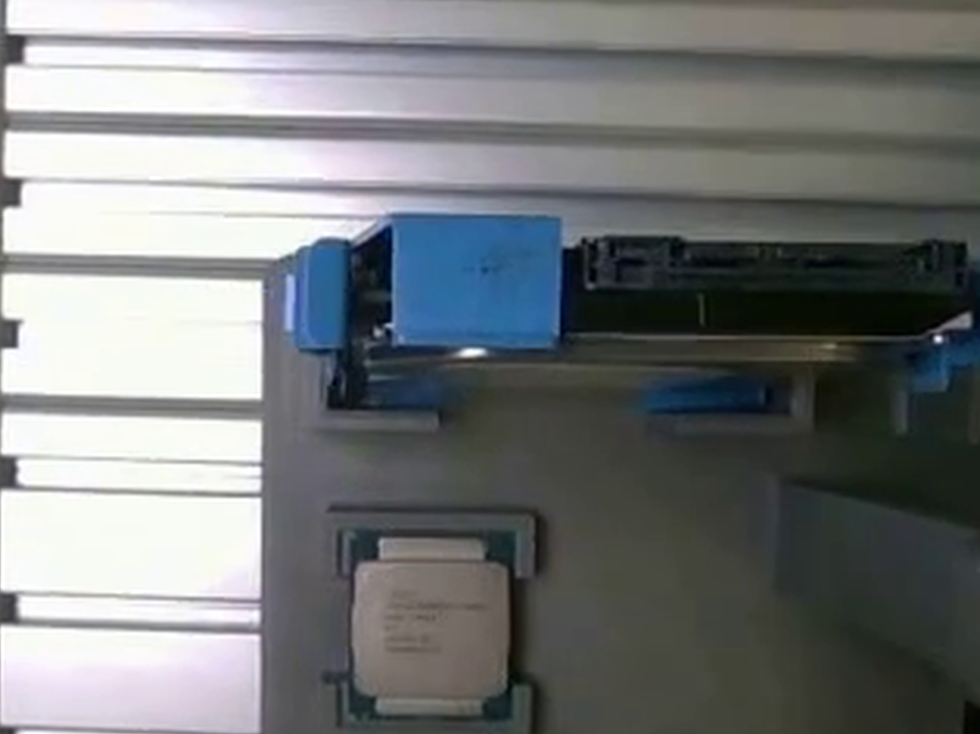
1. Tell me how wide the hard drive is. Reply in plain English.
The breadth of the hard drive is about 1.4 centimetres.
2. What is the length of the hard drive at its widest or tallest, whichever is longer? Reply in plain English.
The estimated length of the hard drive is 6.3 centimetres.
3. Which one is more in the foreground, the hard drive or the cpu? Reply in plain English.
Looking at the hard drive and the cpu, what sits nearer the lens is the hard drive.
